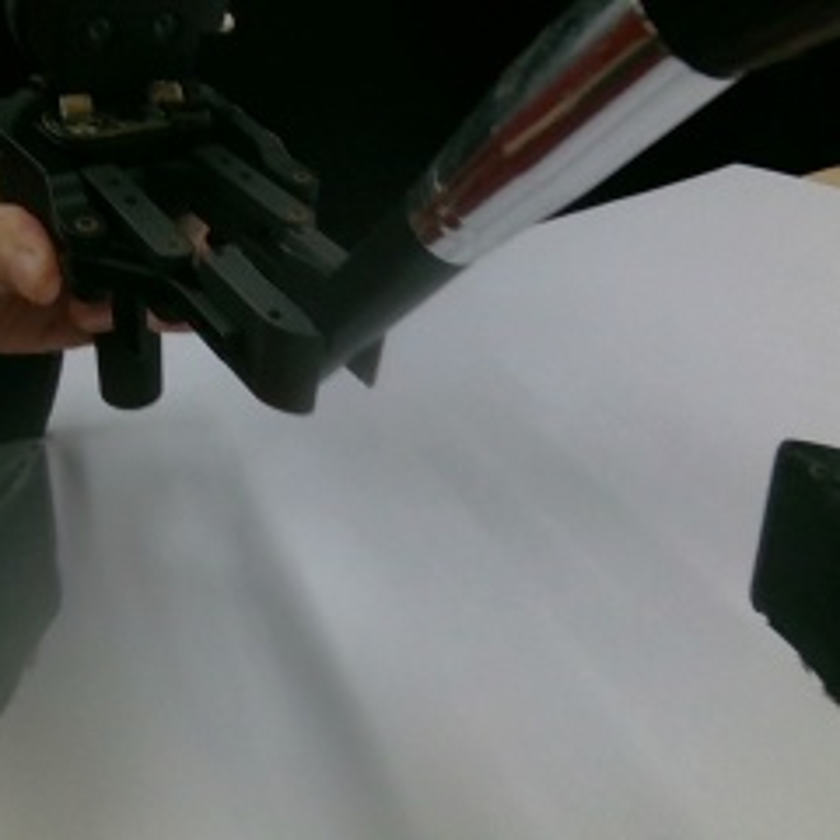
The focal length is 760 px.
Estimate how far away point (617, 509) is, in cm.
27.6
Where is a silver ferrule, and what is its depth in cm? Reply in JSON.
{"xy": [596, 92], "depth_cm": 9.2}
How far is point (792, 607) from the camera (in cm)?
8.8
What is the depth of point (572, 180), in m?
0.105
